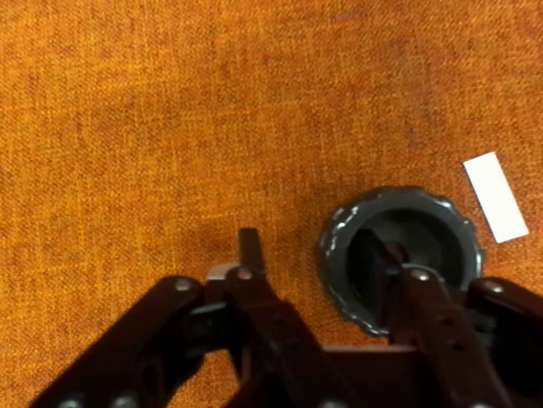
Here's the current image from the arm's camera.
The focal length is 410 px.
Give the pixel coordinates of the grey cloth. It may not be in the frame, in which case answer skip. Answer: skip
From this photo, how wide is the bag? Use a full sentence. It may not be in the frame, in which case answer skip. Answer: skip
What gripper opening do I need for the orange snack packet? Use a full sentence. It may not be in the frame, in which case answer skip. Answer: skip
Point to the white strip. It may not be in the frame, in which case answer skip. Answer: (496, 198)
